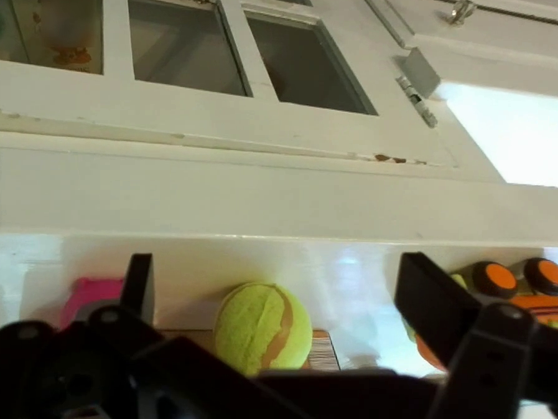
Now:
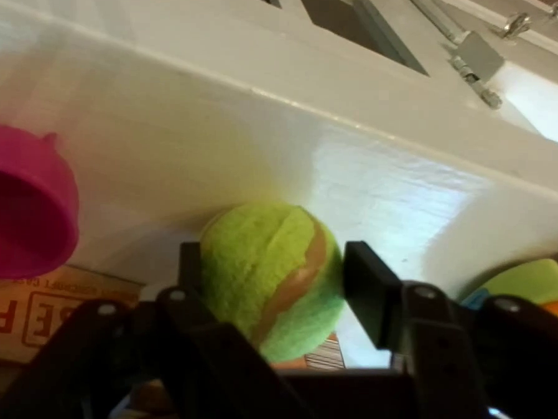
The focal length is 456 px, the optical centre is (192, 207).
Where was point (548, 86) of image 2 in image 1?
[480, 90]
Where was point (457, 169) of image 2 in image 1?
[375, 245]
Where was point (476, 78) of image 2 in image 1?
[418, 99]
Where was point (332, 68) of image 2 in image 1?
[287, 189]
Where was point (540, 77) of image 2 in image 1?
[472, 85]
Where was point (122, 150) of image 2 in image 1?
[163, 273]
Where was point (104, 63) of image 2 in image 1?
[147, 242]
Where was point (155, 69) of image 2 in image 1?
[177, 239]
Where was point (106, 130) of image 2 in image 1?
[152, 267]
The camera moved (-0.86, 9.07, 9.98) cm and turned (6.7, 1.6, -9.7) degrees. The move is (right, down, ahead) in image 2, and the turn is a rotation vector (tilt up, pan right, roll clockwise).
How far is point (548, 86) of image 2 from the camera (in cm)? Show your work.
Match in image 1: (480, 90)
Lens distortion: small
Corrected for the turn = (480, 90) rotated by (-6.7, -1.6, 9.7) degrees = (469, 194)
Shift in y = 194 − 86 = 108 px
Pixels from centre = 194 − 207 = -13 px
Depth = (focal length × move down − pixels from centre × move ahead) / shift = (456 × 9.07 − (-13) × 9.98) / 108 = (4135.92 − (-129.74)) / 108 = 4265.66 / 108 = 39.5 cm
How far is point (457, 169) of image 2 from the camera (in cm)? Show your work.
Match in image 1: (375, 245)
Lens distortion: small
Corrected for the turn = (375, 245) rotated by (-6.7, -1.6, 9.7) degrees = (350, 328)
Shift in y = 328 − 169 = 159 px
Pixels from centre = 328 − 207 = 121 px
Depth = (focal length × move down − pixels from centre × move ahead) / shift = (456 × 9.07 − 121 × 9.98) / 159 = (4135.92 − 1207.58) / 159 = 2928.34 / 159 = 18.4 cm
